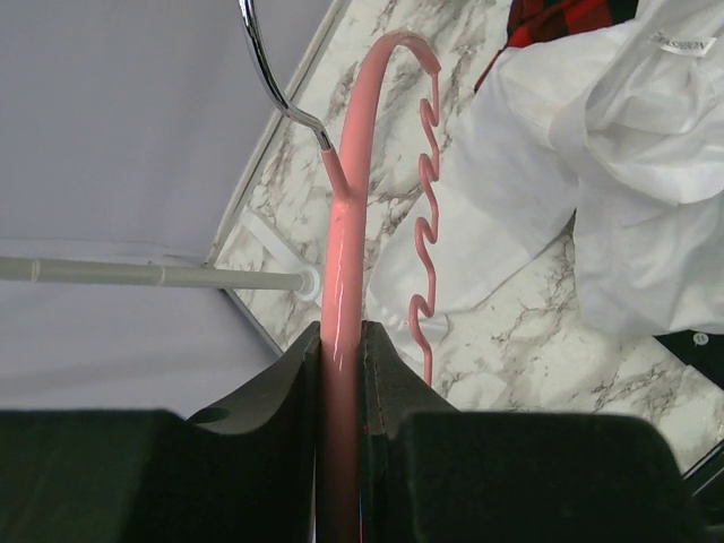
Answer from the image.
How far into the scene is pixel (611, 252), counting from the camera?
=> 38.0 cm, roughly.
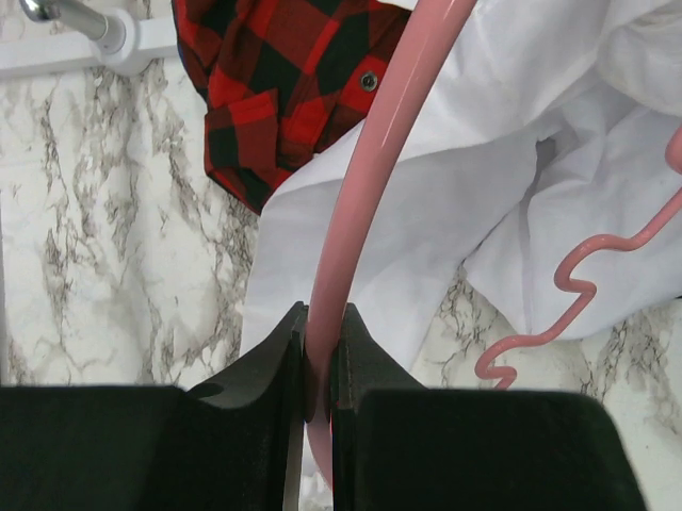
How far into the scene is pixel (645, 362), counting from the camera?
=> 32.0 cm, roughly.
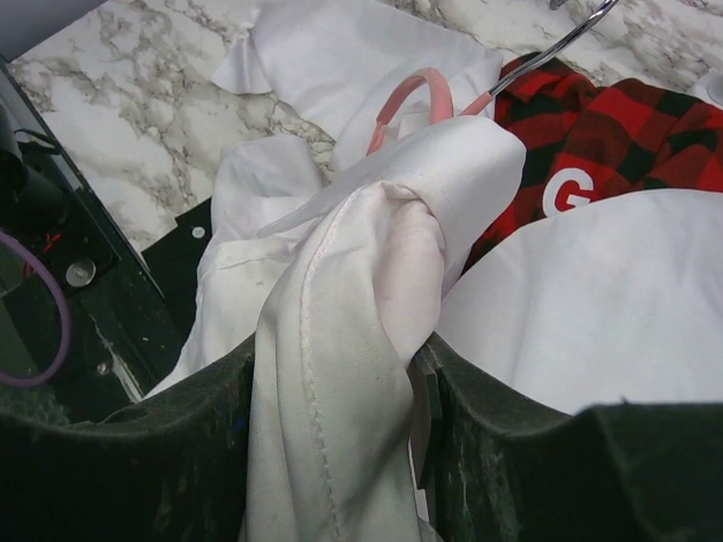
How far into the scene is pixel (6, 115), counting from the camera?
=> 39.3 cm, roughly.
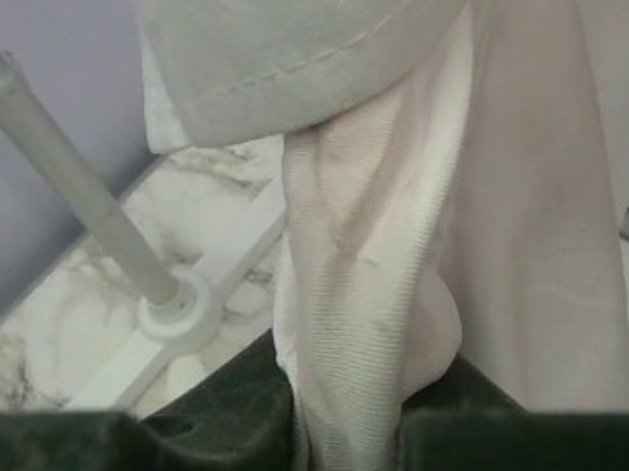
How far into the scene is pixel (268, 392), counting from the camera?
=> 8.7 cm, roughly.
